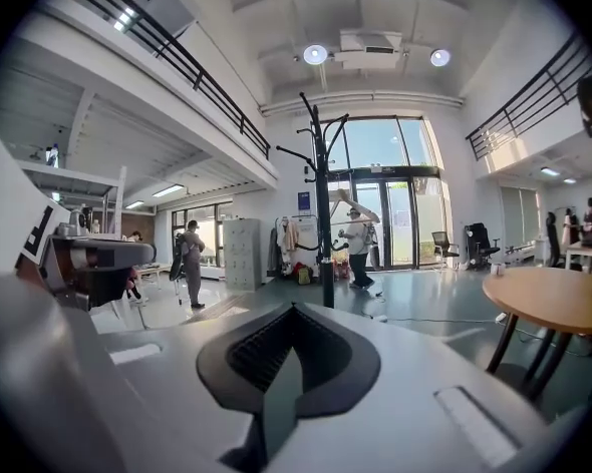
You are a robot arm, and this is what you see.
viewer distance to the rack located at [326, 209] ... 0.65 metres.
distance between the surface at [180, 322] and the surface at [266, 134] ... 5.08 metres.
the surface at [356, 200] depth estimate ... 3.75 metres.
